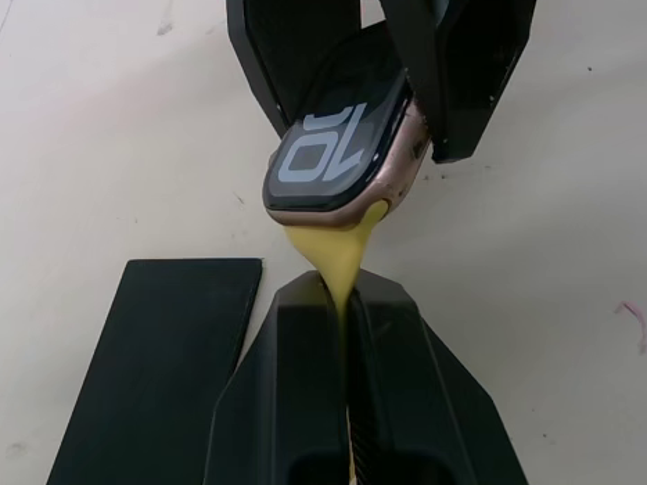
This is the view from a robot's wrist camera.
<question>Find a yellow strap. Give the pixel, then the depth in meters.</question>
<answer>(337, 252), 0.088 metres</answer>
